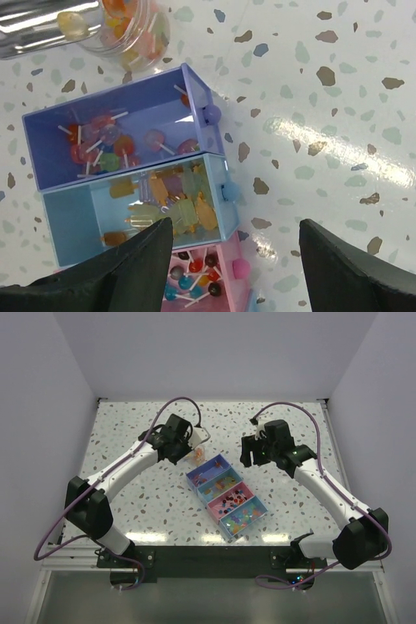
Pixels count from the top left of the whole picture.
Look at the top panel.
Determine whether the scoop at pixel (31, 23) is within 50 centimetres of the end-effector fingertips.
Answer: Yes.
